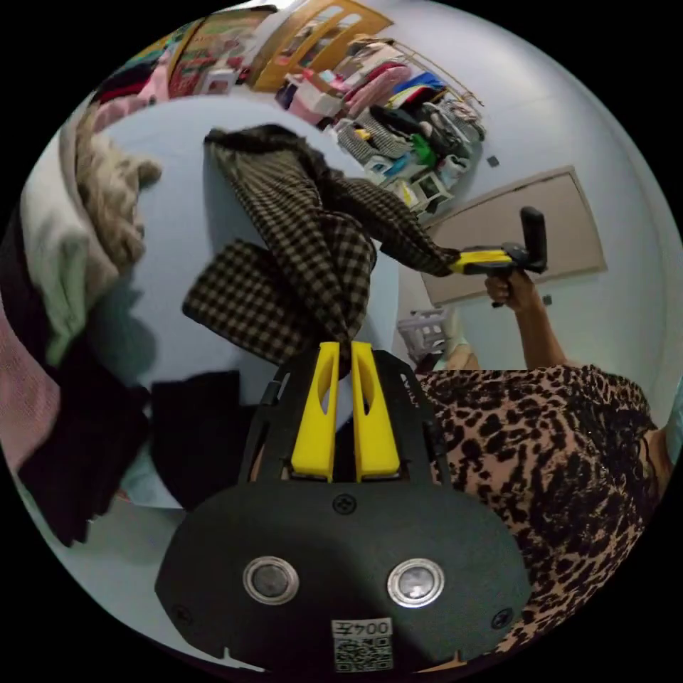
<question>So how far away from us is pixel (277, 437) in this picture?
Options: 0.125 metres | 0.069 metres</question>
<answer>0.069 metres</answer>
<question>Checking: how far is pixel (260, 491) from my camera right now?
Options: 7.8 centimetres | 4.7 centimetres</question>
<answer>4.7 centimetres</answer>
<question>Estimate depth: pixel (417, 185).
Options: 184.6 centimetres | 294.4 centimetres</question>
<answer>184.6 centimetres</answer>
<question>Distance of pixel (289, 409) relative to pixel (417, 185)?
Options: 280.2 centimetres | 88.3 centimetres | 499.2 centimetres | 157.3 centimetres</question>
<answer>280.2 centimetres</answer>
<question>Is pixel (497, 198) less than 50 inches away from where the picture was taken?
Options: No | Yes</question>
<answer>No</answer>
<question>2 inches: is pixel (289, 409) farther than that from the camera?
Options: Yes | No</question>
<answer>Yes</answer>
